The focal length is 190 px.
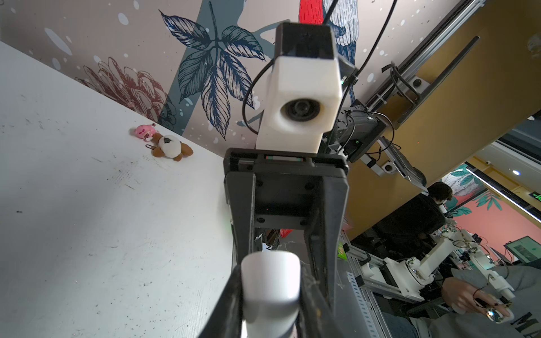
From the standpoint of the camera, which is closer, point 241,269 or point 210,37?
point 241,269

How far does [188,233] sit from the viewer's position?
42.5 centimetres

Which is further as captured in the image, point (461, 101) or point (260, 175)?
point (461, 101)

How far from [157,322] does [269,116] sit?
0.361 meters

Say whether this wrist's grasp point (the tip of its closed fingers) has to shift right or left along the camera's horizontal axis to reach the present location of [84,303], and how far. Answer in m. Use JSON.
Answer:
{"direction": "left", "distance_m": 0.256}

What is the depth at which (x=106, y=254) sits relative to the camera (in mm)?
313

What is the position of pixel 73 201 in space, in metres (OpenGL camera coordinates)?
(-0.344, -0.060, -0.333)

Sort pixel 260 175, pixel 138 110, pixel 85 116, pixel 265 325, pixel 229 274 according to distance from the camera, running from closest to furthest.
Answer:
pixel 265 325 < pixel 260 175 < pixel 229 274 < pixel 85 116 < pixel 138 110

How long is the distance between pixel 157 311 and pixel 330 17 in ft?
2.371

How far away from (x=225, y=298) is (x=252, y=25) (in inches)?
23.32

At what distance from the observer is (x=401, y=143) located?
2.895 feet

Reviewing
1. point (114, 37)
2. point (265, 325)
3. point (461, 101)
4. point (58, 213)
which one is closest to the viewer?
point (265, 325)

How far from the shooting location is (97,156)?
0.413 meters

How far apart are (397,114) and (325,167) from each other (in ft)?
2.470

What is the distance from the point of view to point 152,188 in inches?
17.40

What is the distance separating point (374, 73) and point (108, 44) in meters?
0.798

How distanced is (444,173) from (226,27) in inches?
48.36

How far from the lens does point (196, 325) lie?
1.068 feet

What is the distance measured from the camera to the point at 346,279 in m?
0.653

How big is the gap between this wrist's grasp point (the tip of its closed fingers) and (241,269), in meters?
0.020

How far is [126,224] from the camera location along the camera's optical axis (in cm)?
36.0

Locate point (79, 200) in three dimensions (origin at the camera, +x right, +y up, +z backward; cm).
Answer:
(-33.9, -6.1, -34.0)

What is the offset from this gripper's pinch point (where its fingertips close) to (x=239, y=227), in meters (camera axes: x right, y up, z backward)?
(-0.018, 0.014, -0.025)

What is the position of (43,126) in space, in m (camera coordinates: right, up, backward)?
(-0.457, 0.072, -0.384)

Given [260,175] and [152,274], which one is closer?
[260,175]

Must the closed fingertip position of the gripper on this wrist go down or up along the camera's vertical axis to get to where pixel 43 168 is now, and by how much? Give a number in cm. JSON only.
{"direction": "up", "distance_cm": 4.4}

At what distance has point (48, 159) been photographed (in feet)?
1.154
